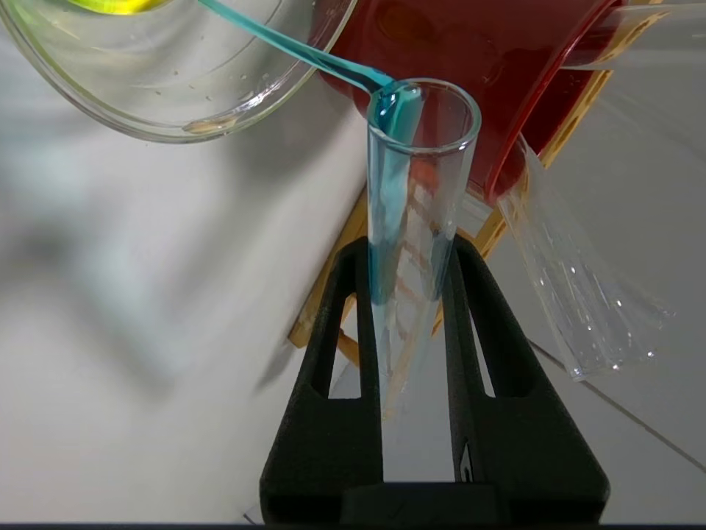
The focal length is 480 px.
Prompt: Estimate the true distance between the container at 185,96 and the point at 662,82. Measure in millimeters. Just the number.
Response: 436

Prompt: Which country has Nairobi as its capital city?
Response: Nairobi is the capital of Kenya.

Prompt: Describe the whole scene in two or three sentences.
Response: A black two-fingered gripper holds a clear tube upright over a pale surface, with a teal stick-like tool reaching into or behind the tube's mouth. A clear round dish with something bright yellow in it sits at the top left, and a dark-red cup lies near the top right. More clear tube-like pieces and some light wooden strips are visible around the cup.

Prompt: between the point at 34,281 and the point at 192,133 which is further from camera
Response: point at 34,281

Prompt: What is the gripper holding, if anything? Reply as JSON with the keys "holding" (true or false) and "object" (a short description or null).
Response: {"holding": true, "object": "clear test tube"}

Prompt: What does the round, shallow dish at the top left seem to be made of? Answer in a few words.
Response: Clear glass or plastic

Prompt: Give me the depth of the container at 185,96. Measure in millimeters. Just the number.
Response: 116

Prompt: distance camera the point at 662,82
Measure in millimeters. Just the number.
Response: 403

